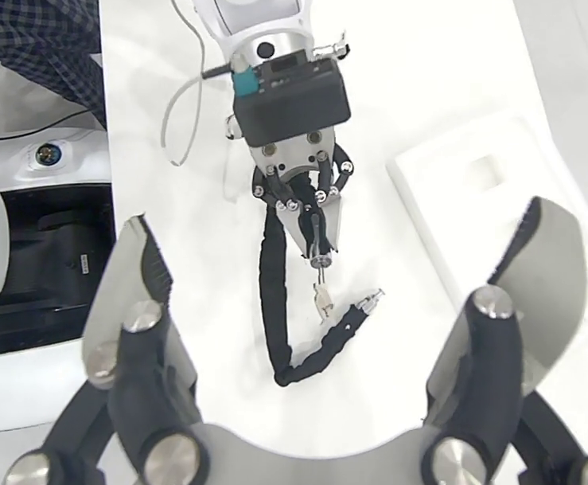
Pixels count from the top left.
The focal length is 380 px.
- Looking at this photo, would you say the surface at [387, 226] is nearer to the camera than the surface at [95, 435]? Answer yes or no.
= no
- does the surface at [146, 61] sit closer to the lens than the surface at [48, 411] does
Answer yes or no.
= yes
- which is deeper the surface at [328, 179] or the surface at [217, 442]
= surface at [328, 179]
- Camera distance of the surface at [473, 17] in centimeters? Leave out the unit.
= 49.7
